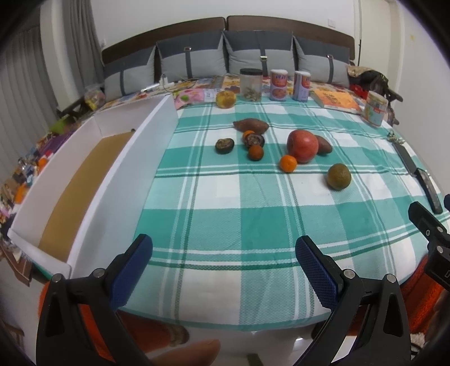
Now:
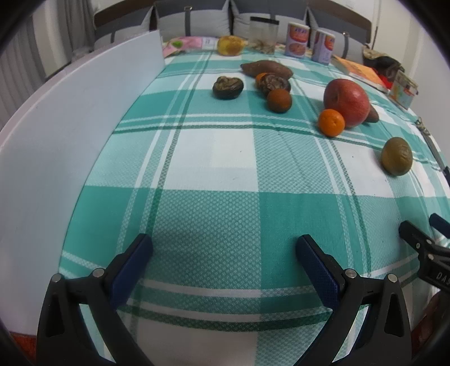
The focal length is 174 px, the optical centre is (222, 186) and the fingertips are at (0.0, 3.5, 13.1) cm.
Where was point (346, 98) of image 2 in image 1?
[297, 145]
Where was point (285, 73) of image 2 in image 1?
[262, 127]
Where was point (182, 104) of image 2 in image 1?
[197, 158]
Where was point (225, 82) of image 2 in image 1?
[222, 143]
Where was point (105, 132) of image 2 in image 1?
[150, 177]
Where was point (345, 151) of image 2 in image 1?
[297, 180]
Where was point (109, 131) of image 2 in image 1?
[152, 176]
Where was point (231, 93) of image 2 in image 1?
[226, 150]
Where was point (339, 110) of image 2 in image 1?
[293, 154]
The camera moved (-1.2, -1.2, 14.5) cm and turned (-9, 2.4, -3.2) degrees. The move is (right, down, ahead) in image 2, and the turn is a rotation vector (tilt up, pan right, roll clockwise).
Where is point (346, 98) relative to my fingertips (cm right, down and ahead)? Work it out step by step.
Match in image 1: (297, 145)
Lens distortion: too large to triangulate
Estimated depth ≈ 14.9 cm
Right of the camera ≈ 14.8 cm
Down from the camera ≈ -10.4 cm
Offset = (right, down, depth) − fingertips = (14.8, -10.4, 14.9) − (0.0, 3.5, 13.1) = (14.8, -13.9, 1.8) cm
Between the fingers? no
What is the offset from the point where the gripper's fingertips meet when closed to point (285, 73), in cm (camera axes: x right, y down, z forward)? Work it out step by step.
Match in image 1: (262, 127)
Lens distortion: too large to triangulate
Estimated depth ≈ 22.6 cm
Right of the camera ≈ 10.2 cm
Down from the camera ≈ -18.4 cm
Offset = (right, down, depth) − fingertips = (10.2, -18.4, 22.6) − (0.0, 3.5, 13.1) = (10.2, -21.9, 9.5) cm
Between the fingers? no
